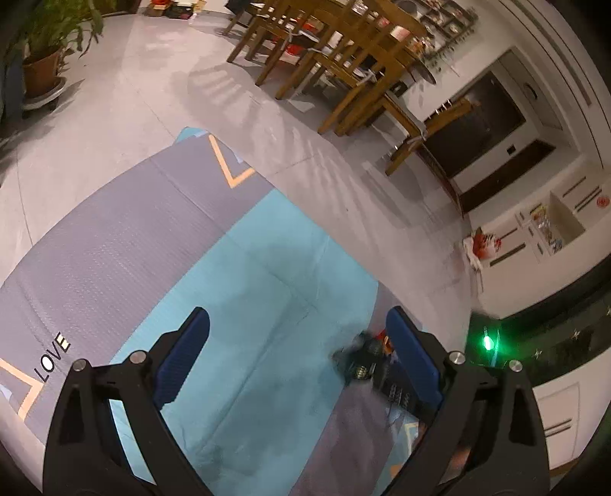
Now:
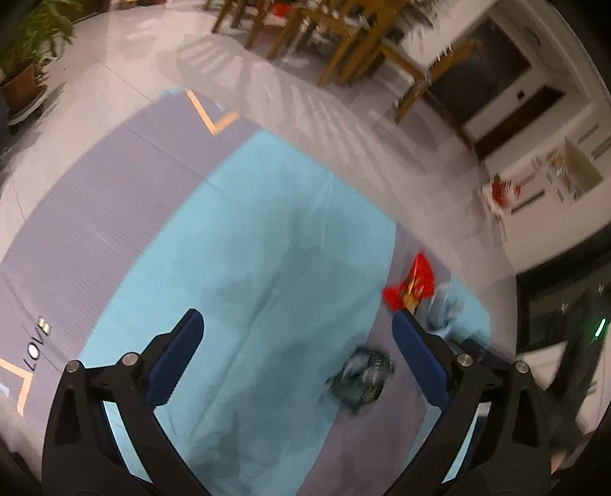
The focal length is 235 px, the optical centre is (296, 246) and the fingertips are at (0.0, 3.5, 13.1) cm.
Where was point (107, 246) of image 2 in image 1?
[132, 279]
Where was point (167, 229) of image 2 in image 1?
[190, 273]
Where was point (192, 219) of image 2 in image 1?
[212, 268]
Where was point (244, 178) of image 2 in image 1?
[257, 235]
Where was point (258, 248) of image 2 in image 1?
[265, 300]
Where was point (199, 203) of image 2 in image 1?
[219, 253]
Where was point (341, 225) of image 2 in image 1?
[332, 283]
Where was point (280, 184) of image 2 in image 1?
[286, 244]
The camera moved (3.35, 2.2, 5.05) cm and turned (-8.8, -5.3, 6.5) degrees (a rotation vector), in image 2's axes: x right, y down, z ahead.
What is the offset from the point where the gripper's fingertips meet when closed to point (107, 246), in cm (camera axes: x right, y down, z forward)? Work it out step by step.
Match in image 1: (132, 279)
Lens distortion: too large to triangulate
Estimated depth ≈ 17.2 cm
Right of the camera ≈ -18.3 cm
Down from the camera ≈ 0.0 cm
From the fingertips = (right, down, depth) − fingertips = (-18.3, 0.0, 17.2) − (0.0, 3.5, 13.1) = (-18.3, -3.5, 4.1) cm
Would closing now pinch that exact spot? no
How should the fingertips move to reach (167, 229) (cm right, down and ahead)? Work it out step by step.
Match in image 1: (190, 273)
Lens distortion: too large to triangulate
Estimated depth ≈ 20.8 cm
Right of the camera ≈ -12.8 cm
Down from the camera ≈ -1.7 cm
From the fingertips = (right, down, depth) − fingertips = (-12.8, -1.7, 20.8) − (0.0, 3.5, 13.1) = (-12.8, -5.2, 7.7) cm
Would closing now pinch that exact spot? no
